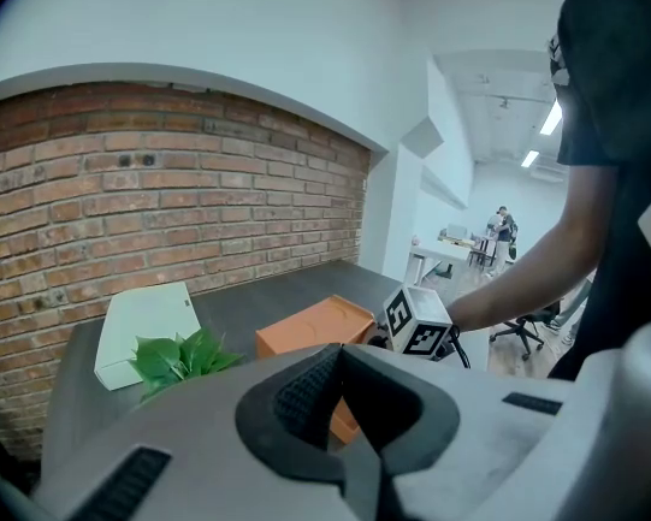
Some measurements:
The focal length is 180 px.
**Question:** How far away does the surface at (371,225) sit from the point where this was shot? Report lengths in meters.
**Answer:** 1.138 m.

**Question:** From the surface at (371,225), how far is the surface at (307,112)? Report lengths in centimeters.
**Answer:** 75.3 cm.

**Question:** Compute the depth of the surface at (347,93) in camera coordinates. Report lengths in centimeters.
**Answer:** 61.2 cm.

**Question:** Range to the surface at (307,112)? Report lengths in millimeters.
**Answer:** 577 mm.

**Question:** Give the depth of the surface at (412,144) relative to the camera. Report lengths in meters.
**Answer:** 0.955 m.

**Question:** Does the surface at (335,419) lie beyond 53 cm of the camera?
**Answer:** Nope.

